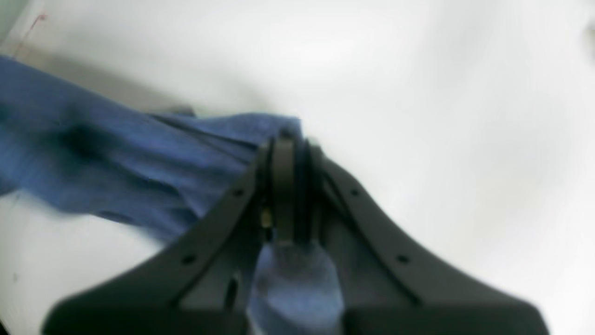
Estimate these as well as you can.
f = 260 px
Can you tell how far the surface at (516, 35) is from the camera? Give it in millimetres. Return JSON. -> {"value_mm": 232}
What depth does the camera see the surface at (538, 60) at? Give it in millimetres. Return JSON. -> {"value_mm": 228}
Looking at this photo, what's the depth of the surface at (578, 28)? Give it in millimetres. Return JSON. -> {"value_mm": 227}
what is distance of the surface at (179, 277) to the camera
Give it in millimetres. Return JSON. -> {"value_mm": 52}
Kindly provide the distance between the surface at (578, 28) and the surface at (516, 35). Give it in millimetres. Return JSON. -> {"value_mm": 56}
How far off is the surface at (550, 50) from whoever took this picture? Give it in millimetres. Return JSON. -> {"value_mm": 228}
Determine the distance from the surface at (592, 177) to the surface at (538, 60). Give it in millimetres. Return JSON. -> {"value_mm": 110}
